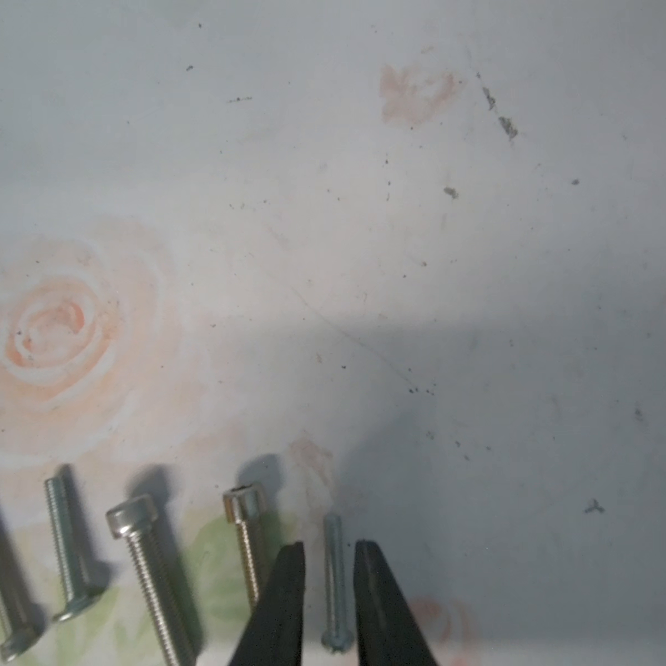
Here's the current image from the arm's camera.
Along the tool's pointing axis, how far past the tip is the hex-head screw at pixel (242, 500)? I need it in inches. 0.6 in.
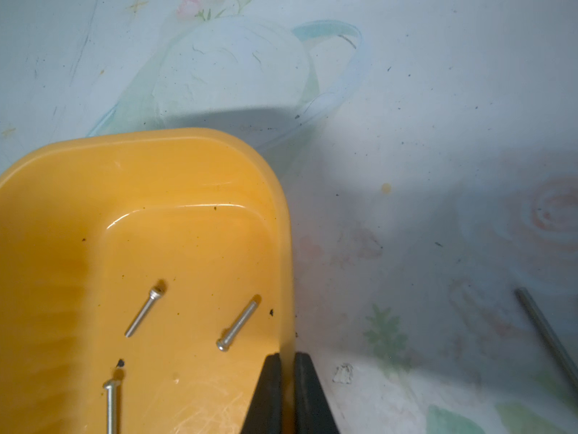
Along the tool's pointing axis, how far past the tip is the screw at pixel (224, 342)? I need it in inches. 1.5 in.
